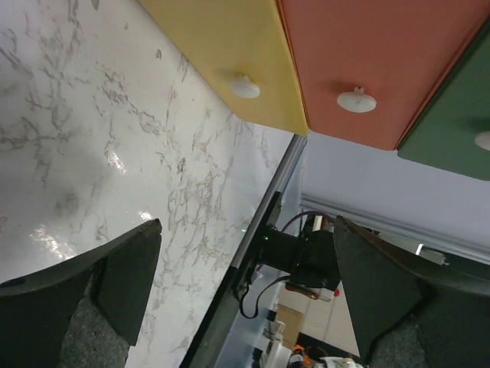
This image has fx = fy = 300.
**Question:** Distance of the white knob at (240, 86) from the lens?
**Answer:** Its depth is about 18.3 cm.

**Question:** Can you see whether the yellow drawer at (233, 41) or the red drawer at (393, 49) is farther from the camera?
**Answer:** Farther: the yellow drawer

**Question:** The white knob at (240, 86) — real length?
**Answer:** Best guess, 1.7 cm.

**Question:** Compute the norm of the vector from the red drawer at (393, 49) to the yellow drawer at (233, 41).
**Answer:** approx 7.2 cm

